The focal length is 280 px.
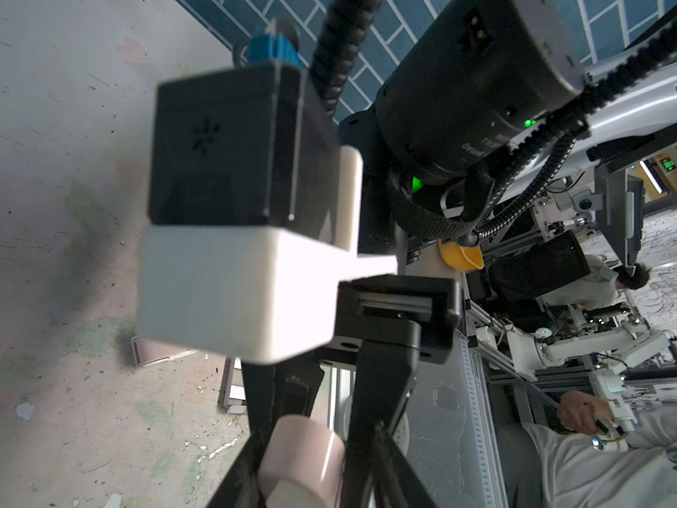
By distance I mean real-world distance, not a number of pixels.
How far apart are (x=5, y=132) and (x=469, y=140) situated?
0.369 metres

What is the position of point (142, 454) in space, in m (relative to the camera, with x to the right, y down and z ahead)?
(-0.169, 0.161, 0.221)

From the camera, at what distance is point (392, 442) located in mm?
82

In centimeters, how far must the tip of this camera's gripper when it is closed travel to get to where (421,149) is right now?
11.8

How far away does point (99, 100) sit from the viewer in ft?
1.007

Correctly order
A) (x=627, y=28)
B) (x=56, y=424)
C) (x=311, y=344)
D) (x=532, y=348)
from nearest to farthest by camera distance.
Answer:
(x=311, y=344) < (x=56, y=424) < (x=627, y=28) < (x=532, y=348)

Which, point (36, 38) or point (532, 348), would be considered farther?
point (532, 348)

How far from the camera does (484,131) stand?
0.115 metres

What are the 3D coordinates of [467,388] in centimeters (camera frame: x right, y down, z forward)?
(30.9, 30.8, 69.3)

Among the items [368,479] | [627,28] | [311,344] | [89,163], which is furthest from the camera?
[627,28]

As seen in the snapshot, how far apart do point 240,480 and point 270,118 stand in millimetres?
77

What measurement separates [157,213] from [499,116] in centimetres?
11.3

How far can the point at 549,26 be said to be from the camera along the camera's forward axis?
0.106m

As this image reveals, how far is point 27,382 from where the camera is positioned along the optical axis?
19.1 centimetres

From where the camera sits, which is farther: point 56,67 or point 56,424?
point 56,67

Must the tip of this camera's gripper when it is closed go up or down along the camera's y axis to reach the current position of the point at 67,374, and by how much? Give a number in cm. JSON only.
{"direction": "down", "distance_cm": 3.2}

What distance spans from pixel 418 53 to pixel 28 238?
0.315 metres

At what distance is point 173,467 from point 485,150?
0.320 meters

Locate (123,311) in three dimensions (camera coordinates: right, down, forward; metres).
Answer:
(-0.203, 0.050, 0.250)

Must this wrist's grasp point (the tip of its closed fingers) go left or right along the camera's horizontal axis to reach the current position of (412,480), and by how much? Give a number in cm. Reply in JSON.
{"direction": "right", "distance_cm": 2.6}

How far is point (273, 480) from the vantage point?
0.074 metres

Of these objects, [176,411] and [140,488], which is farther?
[176,411]

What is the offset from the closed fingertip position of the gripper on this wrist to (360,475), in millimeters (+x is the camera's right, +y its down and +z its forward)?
(15, 12, 2)

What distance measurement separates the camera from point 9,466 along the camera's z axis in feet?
0.555

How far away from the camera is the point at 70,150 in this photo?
269 mm

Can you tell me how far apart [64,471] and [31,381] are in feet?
0.225

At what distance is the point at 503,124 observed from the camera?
11.0cm
